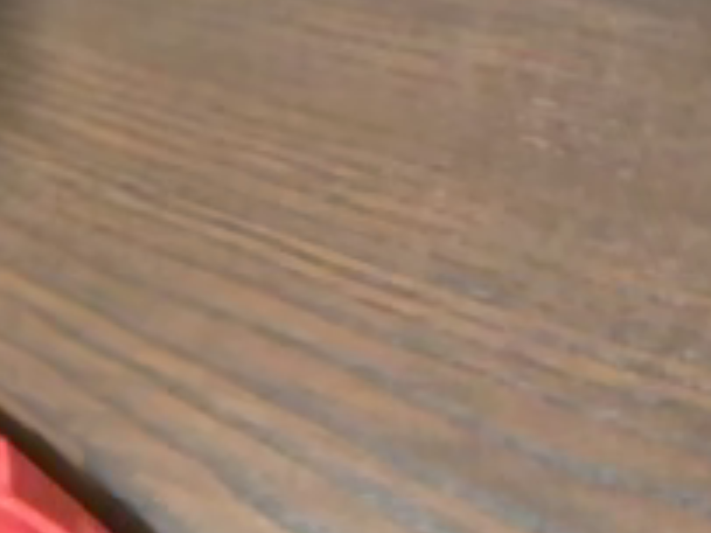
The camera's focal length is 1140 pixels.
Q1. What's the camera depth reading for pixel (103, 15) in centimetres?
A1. Around 39.3 centimeters.

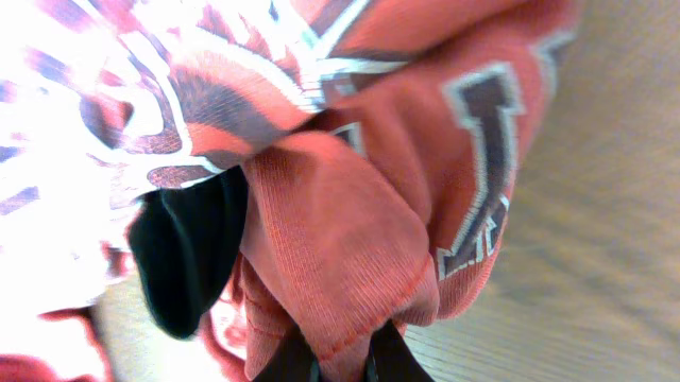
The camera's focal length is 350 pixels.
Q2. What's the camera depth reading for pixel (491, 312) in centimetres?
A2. Around 14.1 centimeters.

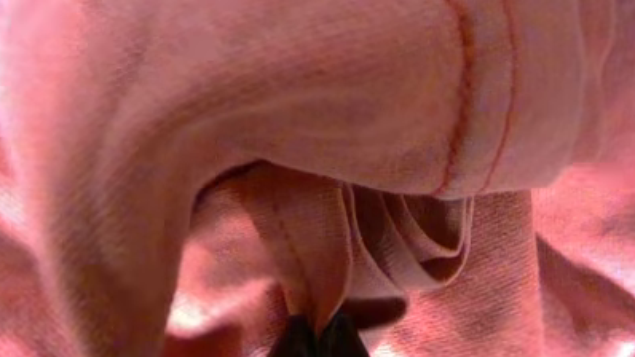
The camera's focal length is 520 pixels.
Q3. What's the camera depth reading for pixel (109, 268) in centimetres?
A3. Around 7.6 centimeters.

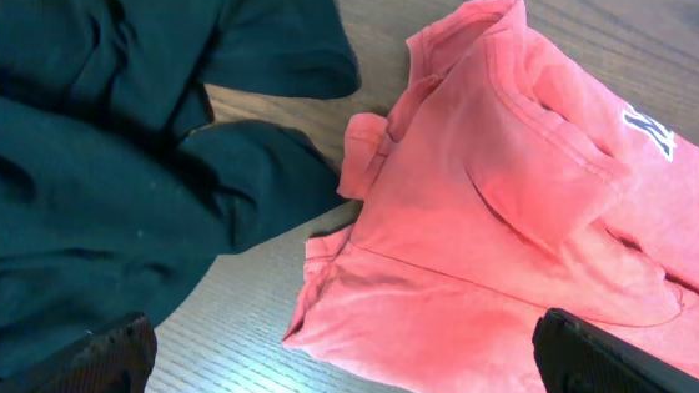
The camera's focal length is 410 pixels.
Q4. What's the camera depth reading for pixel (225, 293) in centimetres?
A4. Around 28.7 centimeters.

